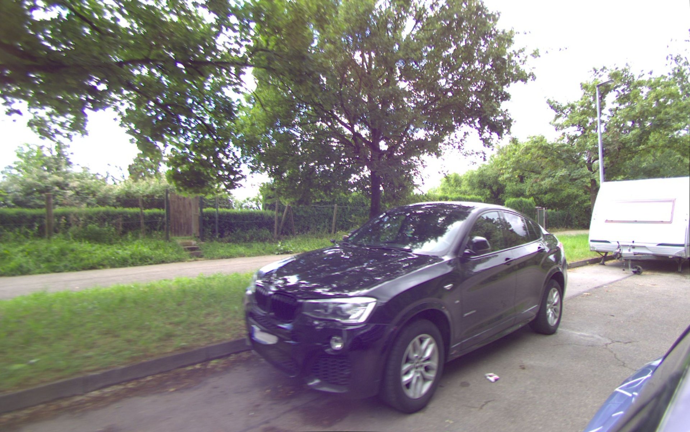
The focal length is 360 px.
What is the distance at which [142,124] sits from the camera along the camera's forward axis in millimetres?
6694

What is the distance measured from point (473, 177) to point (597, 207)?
2696cm

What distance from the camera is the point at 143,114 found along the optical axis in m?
6.88

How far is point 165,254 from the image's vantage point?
11.4 meters

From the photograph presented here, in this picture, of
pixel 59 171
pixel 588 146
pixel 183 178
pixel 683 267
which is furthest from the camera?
pixel 588 146

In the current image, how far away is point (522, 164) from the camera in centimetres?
1797

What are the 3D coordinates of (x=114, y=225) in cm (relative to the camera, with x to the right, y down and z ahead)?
(-742, 44, 1171)

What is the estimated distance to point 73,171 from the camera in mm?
13031

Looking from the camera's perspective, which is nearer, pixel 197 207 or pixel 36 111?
pixel 36 111

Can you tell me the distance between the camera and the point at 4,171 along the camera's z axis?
43.5ft

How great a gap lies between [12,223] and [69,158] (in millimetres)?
4909

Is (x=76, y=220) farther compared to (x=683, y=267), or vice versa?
(x=76, y=220)

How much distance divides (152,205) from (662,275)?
53.7ft

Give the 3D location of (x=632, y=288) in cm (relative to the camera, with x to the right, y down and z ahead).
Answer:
(580, 145, 708)

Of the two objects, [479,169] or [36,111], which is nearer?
[36,111]

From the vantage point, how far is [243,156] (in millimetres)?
7604

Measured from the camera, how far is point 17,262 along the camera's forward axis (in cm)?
921

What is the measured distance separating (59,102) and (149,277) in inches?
163

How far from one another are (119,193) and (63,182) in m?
1.73

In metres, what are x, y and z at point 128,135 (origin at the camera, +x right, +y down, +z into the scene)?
(-4.25, -1.47, 7.14)

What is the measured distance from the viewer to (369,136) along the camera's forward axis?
895cm

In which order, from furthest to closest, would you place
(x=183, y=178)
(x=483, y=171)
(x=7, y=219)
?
1. (x=483, y=171)
2. (x=7, y=219)
3. (x=183, y=178)

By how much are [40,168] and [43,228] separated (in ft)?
10.4
